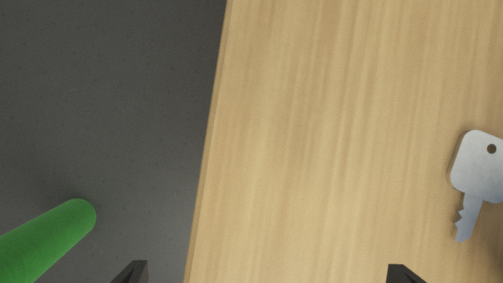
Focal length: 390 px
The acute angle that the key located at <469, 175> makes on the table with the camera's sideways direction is 69 deg.
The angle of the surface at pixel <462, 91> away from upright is 90 deg.
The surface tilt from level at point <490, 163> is 0 deg.
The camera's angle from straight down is 8 deg.
